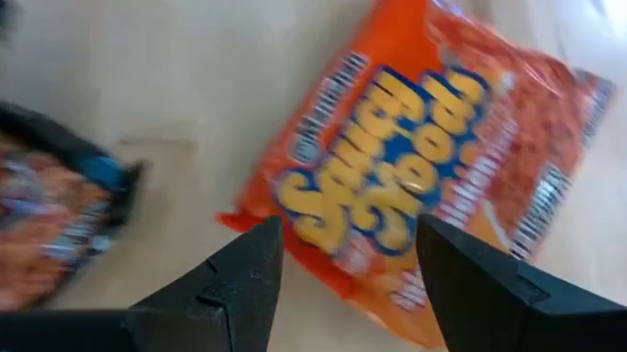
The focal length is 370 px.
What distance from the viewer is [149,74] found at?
17.1cm

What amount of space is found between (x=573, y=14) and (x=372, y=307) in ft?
0.617

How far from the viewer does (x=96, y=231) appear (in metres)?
0.133

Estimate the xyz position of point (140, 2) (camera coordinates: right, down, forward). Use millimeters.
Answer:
(-84, -84, 177)

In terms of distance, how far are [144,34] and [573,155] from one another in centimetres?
19.1

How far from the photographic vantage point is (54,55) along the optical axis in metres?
0.170

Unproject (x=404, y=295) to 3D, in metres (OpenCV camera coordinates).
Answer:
(0.032, 0.041, 0.126)

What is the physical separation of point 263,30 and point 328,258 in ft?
0.376

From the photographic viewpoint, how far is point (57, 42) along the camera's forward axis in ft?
0.562

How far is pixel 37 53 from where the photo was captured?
17.0cm

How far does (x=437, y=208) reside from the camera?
127mm

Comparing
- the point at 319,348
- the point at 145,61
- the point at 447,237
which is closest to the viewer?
the point at 447,237

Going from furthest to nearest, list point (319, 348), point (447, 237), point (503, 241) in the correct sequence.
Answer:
point (319, 348) → point (503, 241) → point (447, 237)

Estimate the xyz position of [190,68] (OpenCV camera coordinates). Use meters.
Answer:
(-0.057, -0.051, 0.172)

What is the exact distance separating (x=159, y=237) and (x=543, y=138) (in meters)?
0.157

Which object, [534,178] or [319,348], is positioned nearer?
[534,178]

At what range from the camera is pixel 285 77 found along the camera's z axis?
0.173 meters

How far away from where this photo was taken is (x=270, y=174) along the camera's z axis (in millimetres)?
134

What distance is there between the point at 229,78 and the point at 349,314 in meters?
0.119

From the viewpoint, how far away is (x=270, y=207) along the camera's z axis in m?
0.132

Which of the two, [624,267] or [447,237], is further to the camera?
[624,267]

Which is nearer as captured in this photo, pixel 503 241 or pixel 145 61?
pixel 503 241

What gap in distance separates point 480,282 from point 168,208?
0.427ft
